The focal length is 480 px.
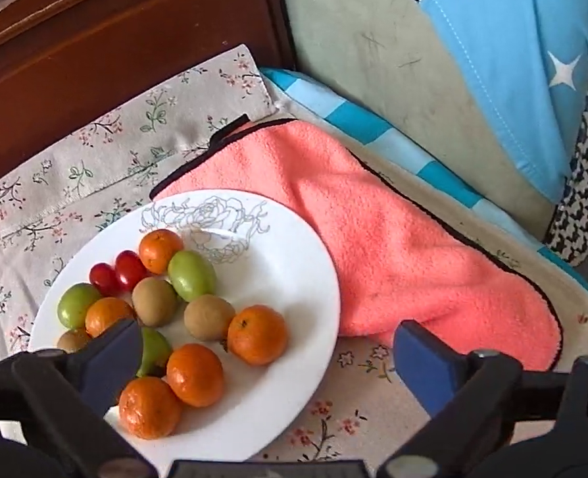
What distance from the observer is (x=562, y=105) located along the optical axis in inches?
9.67

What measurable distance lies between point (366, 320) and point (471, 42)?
16.8 centimetres

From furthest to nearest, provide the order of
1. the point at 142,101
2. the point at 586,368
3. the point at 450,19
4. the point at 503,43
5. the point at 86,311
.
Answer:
the point at 142,101 → the point at 86,311 → the point at 450,19 → the point at 503,43 → the point at 586,368

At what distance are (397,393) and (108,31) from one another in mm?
368

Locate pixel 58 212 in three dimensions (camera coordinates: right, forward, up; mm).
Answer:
(-208, 397, 22)

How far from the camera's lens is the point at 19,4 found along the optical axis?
1.028 ft

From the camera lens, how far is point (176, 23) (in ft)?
1.347

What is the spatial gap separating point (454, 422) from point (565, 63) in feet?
0.769

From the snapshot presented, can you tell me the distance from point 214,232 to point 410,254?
0.130 metres

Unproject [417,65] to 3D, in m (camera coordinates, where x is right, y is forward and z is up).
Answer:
(0.089, 0.323, 0.121)

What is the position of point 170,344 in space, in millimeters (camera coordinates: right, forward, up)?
(-67, 258, -58)

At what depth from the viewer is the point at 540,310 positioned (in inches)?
8.75

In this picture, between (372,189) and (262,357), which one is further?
(372,189)

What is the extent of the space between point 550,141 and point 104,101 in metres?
0.375

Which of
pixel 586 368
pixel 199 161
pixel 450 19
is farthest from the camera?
pixel 199 161

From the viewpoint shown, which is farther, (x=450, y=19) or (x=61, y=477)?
(x=450, y=19)

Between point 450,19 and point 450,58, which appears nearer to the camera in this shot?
point 450,19

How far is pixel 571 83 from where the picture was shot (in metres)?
0.237

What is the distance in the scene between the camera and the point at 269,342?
242mm

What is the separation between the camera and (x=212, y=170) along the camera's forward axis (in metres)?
0.344

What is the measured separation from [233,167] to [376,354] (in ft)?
0.539

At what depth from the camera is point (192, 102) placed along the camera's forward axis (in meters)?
0.433

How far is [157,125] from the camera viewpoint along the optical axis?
1.383ft
